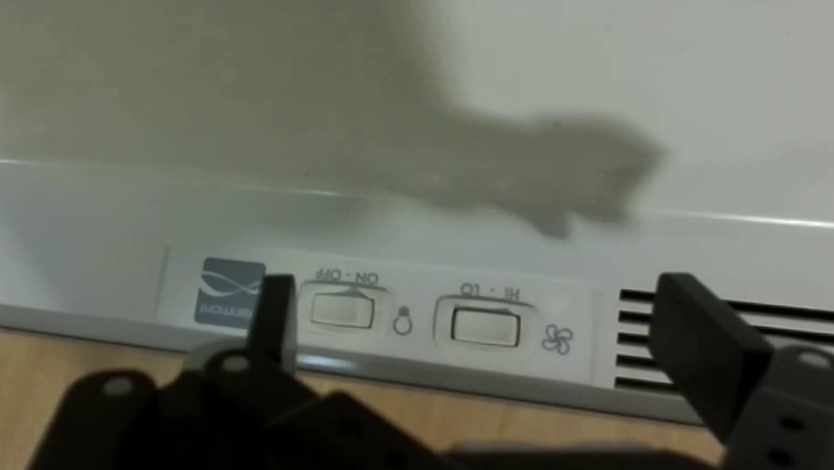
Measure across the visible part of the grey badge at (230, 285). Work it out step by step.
Physical size ≈ 2.3 cm
Edge pixels: (224, 326), (234, 260)
Size in the image = √((234 - 224)² + (326 - 260)²) = 67 px
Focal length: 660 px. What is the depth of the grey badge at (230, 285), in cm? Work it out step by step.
Distance = focal length × physical size / size in the image = 660 × 2.3 / 67 = 22.7 cm
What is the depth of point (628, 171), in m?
0.19
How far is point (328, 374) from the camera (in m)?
0.21
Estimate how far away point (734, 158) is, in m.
0.18
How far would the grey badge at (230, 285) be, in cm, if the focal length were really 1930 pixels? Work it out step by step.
Distance = focal length × physical size / size in the image = 1930 × 2.3 / 67 = 66.3 cm
